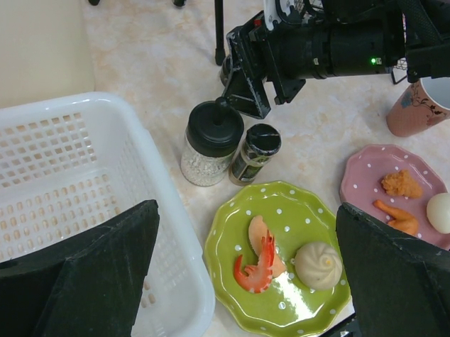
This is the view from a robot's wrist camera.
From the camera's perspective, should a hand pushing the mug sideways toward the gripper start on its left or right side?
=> right
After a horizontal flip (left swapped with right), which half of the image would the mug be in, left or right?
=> left
